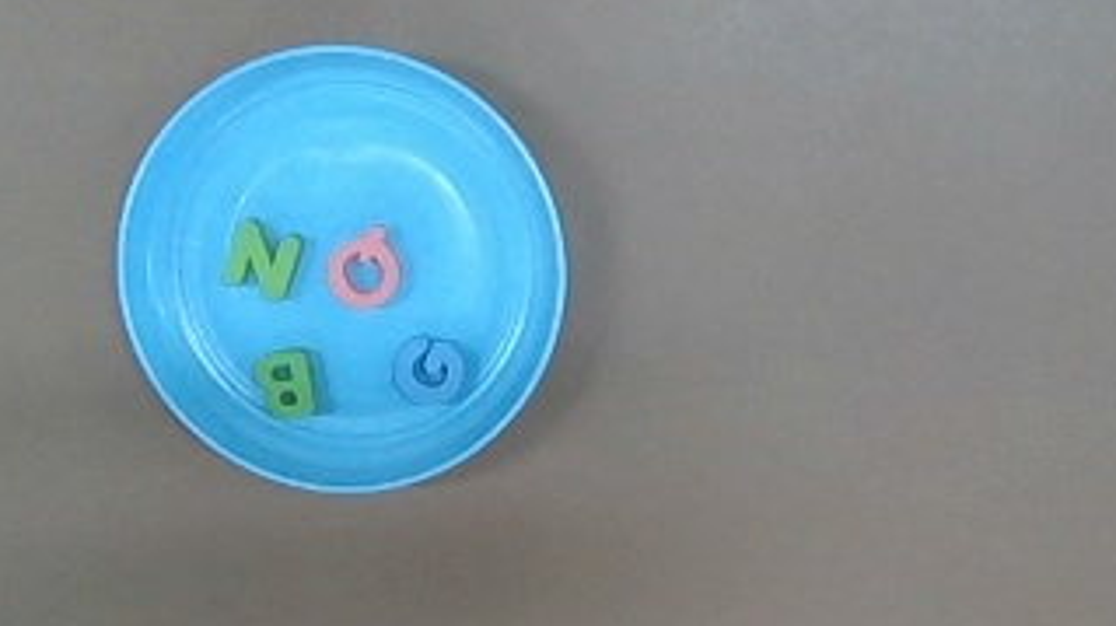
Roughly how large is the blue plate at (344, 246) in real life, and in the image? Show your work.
Physical span ≈ 19.8 cm
Edge pixels: (342, 47), (342, 491)
Apparent span = 491 − 47 = 444 px
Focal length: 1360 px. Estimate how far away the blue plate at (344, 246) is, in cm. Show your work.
Distance = focal length × physical span / apparent span = 1360 × 19.8 / 444 = 60.6 cm
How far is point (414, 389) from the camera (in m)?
0.62
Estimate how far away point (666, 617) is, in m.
0.64
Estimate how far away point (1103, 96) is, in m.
0.61
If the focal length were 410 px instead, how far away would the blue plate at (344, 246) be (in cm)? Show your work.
Distance = focal length × physical span / apparent span = 410 × 19.8 / 444 = 18.3 cm
